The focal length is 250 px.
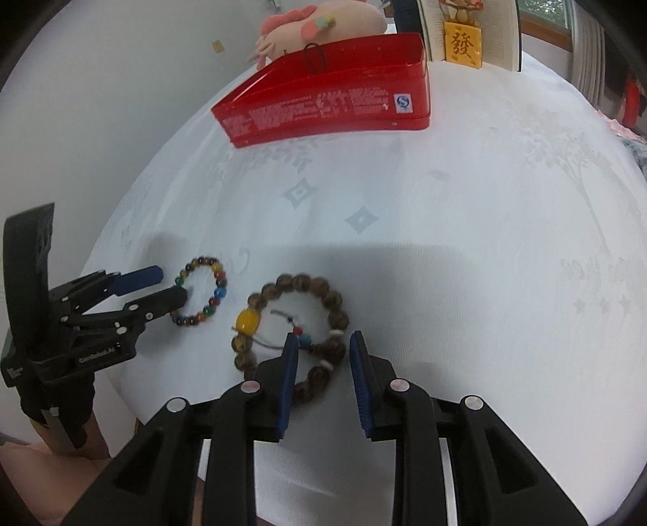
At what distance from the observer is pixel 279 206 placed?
0.19 meters

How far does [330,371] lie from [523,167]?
0.20 m

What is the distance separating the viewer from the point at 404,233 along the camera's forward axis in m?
0.14

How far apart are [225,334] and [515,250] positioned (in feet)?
0.61

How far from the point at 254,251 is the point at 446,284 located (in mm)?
128

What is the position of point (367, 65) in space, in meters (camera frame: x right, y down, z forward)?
(0.074, -0.350, 0.298)

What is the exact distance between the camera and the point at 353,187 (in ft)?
0.57

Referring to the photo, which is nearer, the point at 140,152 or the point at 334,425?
the point at 334,425

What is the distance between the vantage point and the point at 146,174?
42.4cm

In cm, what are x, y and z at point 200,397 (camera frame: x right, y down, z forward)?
(-7.9, 7.8, 13.2)

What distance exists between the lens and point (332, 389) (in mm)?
113

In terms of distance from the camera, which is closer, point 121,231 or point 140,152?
point 121,231

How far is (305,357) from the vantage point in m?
0.12

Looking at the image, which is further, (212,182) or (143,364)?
(212,182)

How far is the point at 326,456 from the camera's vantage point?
0.316 ft

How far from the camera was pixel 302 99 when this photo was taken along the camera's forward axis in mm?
197

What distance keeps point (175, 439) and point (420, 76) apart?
261 mm

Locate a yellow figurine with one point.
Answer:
(461, 41)
